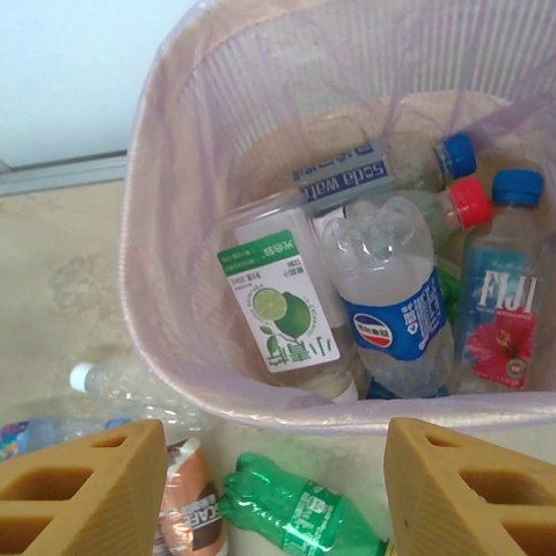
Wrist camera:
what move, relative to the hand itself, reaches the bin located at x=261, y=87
Left: 1.2 centimeters; up: 4.7 centimeters; forward: 27.0 centimeters.
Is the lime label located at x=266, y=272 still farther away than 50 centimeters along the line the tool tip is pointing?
No.
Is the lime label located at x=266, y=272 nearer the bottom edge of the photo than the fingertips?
No.
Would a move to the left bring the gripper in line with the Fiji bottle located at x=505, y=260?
No.
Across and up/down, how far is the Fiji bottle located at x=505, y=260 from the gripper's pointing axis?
Right: 15.2 centimeters; down: 5.4 centimeters.
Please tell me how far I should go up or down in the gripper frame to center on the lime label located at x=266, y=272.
Down: 5.7 centimeters.
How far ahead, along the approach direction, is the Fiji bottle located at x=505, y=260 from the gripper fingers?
20.8 centimeters.
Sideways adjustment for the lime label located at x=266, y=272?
Left: 0.7 centimeters.
